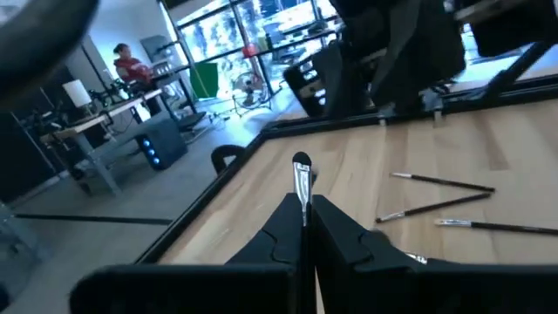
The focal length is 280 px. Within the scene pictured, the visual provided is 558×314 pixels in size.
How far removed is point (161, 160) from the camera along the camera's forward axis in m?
3.31

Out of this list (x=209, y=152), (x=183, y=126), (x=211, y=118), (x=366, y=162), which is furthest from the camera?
(x=211, y=118)

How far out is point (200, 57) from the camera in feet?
14.84

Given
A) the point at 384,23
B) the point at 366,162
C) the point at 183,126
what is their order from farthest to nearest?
the point at 183,126, the point at 366,162, the point at 384,23

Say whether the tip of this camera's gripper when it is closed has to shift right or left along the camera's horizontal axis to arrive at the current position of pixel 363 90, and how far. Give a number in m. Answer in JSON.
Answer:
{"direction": "right", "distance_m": 0.043}

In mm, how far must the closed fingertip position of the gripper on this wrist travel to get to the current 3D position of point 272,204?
381

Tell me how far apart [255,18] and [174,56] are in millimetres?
1294

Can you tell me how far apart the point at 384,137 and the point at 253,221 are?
1.028 feet

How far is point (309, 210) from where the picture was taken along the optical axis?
93mm

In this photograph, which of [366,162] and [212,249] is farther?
[366,162]

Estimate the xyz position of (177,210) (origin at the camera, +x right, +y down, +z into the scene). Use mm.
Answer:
(-869, 427, 2366)

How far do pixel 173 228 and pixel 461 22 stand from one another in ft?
1.60

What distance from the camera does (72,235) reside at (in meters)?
2.58

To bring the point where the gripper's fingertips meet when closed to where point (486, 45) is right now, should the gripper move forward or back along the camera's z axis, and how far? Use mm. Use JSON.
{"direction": "forward", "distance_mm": 60}

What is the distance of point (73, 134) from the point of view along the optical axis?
280.9 centimetres

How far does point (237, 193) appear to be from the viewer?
56.2 centimetres

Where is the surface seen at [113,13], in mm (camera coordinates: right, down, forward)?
(-2332, -2041, 3898)

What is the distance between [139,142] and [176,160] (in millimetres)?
467

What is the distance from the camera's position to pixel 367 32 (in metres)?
0.19

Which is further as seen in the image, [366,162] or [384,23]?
[366,162]

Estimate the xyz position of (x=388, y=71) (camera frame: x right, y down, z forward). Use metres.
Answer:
(0.066, -0.054, 0.173)

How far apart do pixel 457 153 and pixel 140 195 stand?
3023 millimetres

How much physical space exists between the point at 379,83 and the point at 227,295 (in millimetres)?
168

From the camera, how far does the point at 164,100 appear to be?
3911mm

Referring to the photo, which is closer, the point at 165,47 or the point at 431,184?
the point at 431,184

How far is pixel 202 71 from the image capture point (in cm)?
449.1

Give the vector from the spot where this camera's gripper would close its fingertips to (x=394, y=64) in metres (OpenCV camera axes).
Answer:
(0.060, -0.078, 0.063)
